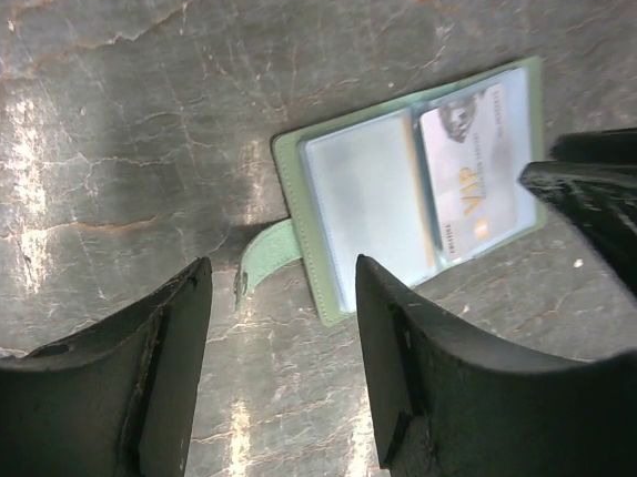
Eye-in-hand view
- Quick one: lateral offset from the jaws to the pale green strap? In cm, please. Answer in JSON. Count right as positive.
- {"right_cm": -0.5}
- how far is the pale green strap in front of gripper along the direction its pointing
In cm, please. Answer in JSON.
- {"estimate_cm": 4.4}
